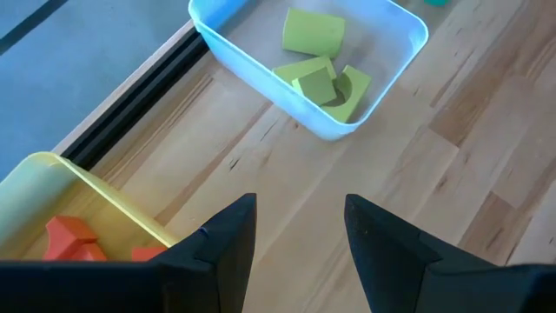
1. How distant is the yellow bin at pixel (52,177) from the gripper fingertips?
9.6 in
